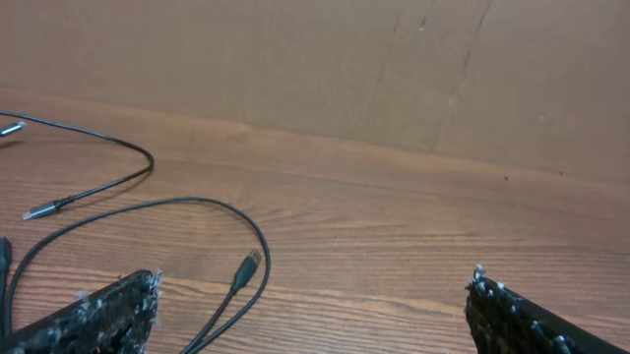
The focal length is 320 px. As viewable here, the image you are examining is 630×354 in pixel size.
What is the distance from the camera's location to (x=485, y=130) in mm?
640

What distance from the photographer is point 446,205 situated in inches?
19.07

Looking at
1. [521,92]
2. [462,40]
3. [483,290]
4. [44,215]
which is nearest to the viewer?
[483,290]

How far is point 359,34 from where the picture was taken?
545 millimetres

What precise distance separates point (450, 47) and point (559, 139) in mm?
320

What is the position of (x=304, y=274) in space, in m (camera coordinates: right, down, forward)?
(-0.011, 0.097, 0.318)

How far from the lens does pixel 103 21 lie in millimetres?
520

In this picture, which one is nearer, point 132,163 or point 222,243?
point 222,243

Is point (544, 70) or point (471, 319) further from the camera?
point (544, 70)

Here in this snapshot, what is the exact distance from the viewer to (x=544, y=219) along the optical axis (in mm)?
501

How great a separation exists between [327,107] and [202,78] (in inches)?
9.13

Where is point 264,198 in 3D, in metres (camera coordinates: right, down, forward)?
(-0.067, 0.027, 0.416)

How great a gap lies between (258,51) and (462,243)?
17.38 inches

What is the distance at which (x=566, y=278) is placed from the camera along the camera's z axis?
38.6 centimetres

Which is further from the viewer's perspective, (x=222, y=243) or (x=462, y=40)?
(x=462, y=40)

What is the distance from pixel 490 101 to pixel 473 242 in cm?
33.0

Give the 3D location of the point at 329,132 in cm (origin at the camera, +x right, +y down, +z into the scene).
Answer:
(2.6, -8.9, 63.0)

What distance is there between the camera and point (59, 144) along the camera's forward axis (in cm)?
43.8

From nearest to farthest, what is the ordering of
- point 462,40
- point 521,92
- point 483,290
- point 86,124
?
point 483,290 → point 86,124 → point 462,40 → point 521,92

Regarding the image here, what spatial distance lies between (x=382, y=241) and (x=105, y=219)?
0.307 meters

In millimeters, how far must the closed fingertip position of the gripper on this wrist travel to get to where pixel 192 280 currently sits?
231

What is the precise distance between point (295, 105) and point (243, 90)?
0.099 meters

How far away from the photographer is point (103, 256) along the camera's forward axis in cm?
29.4

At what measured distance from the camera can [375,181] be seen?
1.669 ft

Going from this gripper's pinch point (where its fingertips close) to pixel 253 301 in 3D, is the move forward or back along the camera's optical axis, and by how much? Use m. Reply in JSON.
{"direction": "forward", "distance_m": 0.186}

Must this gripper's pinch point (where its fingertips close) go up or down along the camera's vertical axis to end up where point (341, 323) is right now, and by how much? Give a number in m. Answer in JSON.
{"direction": "down", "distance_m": 0.094}

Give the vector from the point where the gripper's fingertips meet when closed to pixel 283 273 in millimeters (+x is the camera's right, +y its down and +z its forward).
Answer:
(-31, 61, 219)
